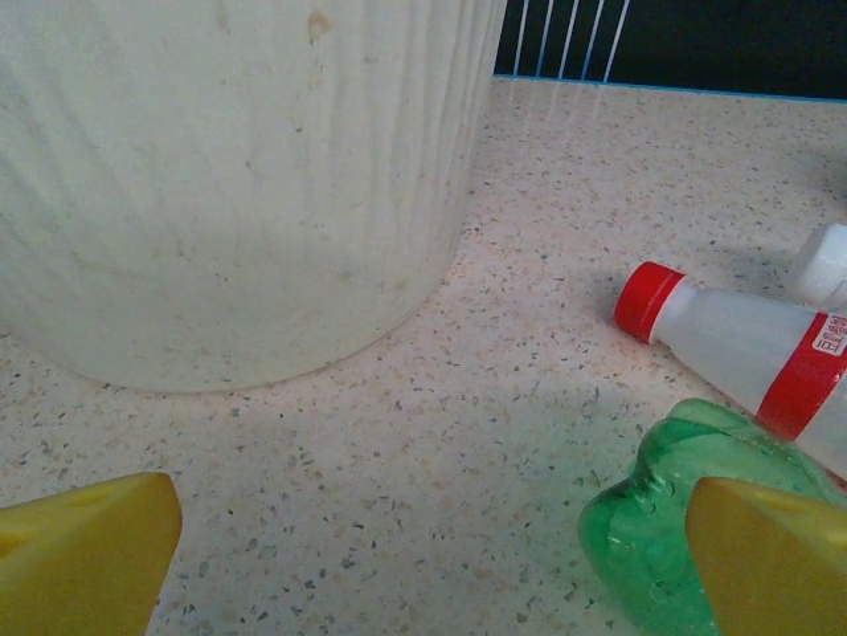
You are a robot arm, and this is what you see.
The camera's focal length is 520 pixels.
Relative to the end effector, the green bottle at <649, 530> falls on the right.
To bring the tool in line with the red-capped bottle at <741, 351>, nudge it right.
The approach-axis offset between the TCP and the green bottle at <649, 530> is 2 centimetres.
In the wrist camera image, the vertical offset of the green bottle at <649, 530> from the gripper's pointing line is 3 centimetres down.
In the pointing direction, the distance still to close between the jaws and the red-capped bottle at <741, 351> is 9 centimetres.
